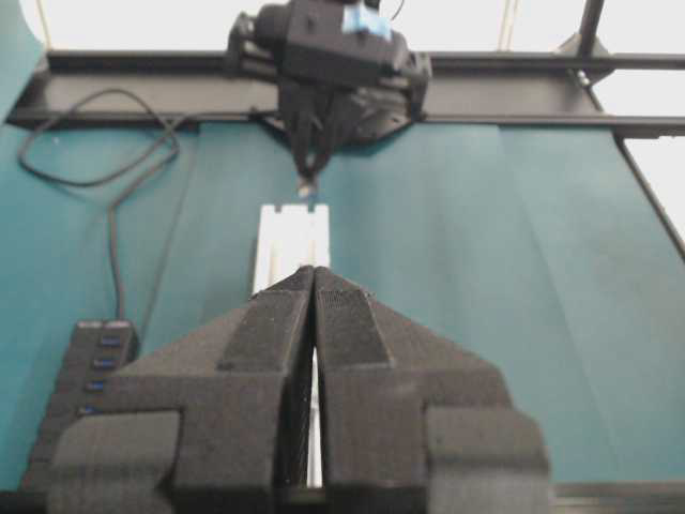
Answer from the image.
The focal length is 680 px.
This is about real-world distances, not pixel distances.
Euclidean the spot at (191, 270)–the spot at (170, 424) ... 0.521 m
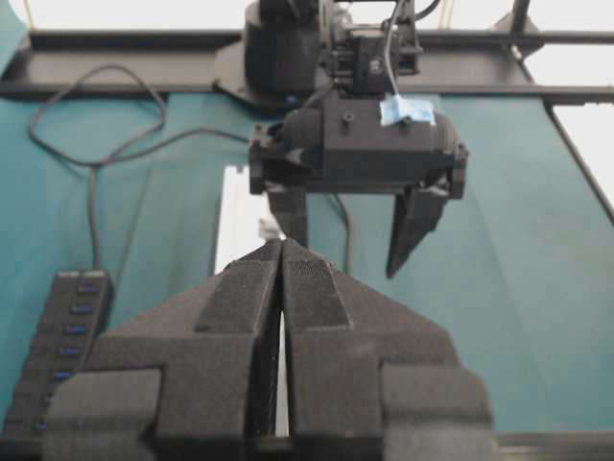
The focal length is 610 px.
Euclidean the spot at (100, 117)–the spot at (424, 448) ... 0.723 m
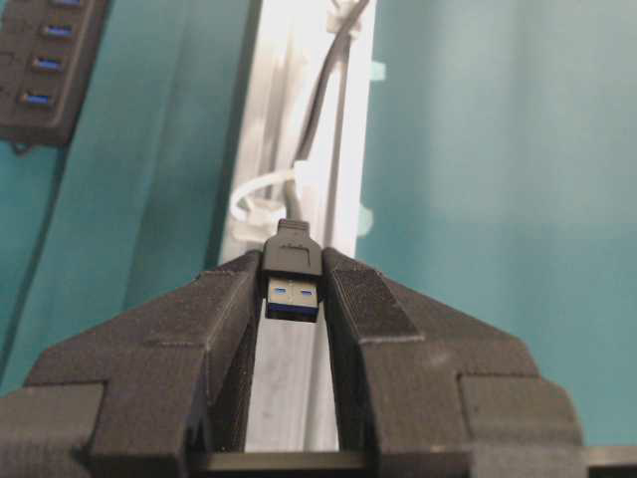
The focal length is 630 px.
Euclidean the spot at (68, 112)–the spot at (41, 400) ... 0.275 m
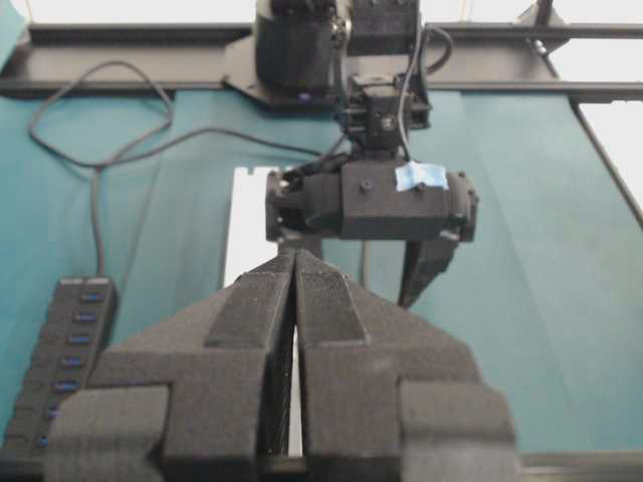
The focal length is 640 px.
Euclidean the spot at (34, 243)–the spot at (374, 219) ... 0.353 m
